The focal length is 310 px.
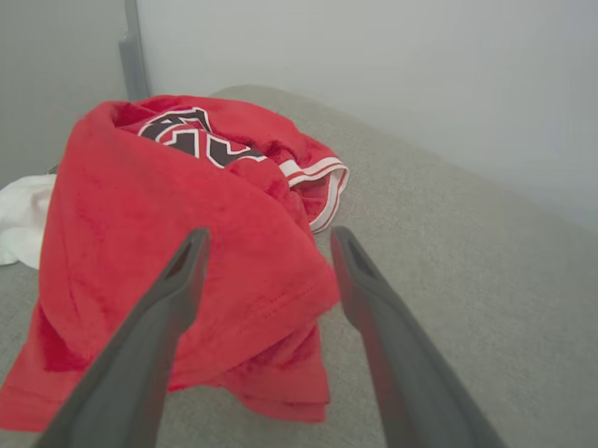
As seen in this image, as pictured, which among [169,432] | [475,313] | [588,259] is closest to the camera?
[169,432]

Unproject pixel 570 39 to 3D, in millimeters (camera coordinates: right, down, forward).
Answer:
(319, -216, 349)

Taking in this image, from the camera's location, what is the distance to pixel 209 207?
0.16 m

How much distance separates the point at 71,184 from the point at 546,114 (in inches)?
21.32

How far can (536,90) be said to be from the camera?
0.40 metres

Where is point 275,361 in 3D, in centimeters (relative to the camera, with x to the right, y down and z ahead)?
(-1.2, 7.1, 15.8)

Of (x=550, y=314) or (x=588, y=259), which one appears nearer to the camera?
(x=550, y=314)

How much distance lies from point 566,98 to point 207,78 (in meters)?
0.58

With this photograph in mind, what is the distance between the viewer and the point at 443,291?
0.24 meters

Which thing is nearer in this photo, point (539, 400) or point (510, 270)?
point (539, 400)

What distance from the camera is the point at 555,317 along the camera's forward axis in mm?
249

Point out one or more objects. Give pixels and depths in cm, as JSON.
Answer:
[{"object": "white sleeve", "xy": [6, 224], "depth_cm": 18.0}, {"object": "grey upright post", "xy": [131, 55], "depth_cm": 58.6}]

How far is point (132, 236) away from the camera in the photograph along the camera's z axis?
165mm

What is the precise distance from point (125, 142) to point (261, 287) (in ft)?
0.37

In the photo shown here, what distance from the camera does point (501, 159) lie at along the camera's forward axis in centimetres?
47.5

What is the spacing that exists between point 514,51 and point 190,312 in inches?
19.13

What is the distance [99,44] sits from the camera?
502 millimetres

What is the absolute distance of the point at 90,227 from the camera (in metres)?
0.17
